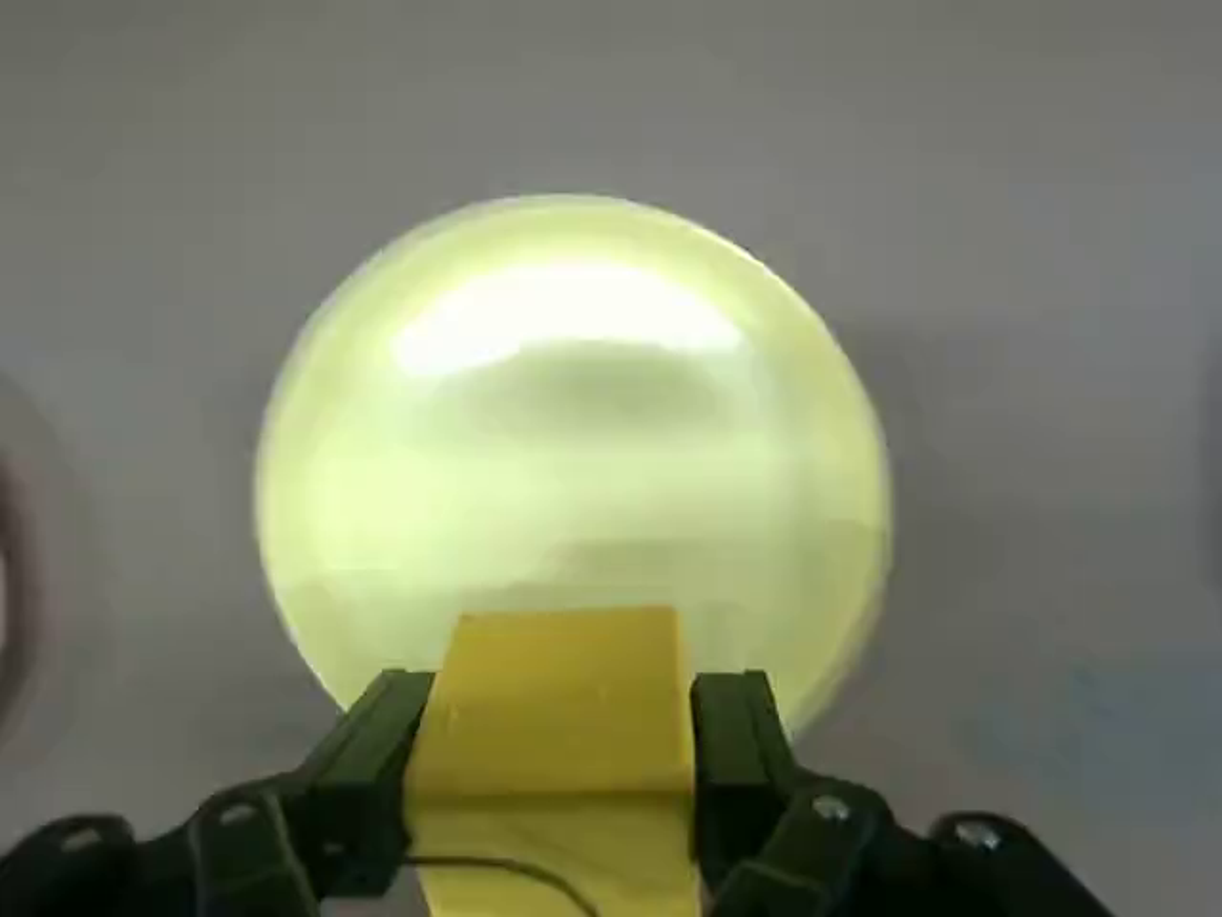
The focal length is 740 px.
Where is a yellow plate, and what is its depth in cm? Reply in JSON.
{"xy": [573, 440], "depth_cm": 23.2}
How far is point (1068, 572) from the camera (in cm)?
24.3
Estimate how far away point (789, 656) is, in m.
0.24
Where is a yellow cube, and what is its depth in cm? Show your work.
Pixel: (558, 728)
Opposite edges: (407, 774), (693, 760)
Size in pixels = √((693 − 407)² + (774 − 760)²) = 286 px
True size ≈ 4.4 cm
Distance from the camera = focal length × true size ÷ size in pixels = 740 × 4.4 ÷ 286 = 11.4 cm
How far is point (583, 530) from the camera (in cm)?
23.5
